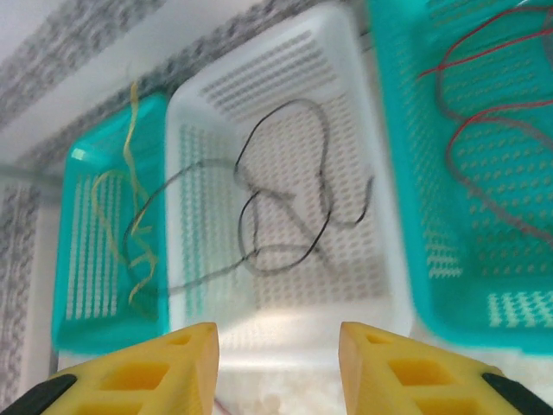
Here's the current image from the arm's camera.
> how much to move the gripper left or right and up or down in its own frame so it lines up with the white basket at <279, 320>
right: 0.2 in; down: 9.3 in
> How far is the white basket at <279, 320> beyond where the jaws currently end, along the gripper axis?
10.1 in
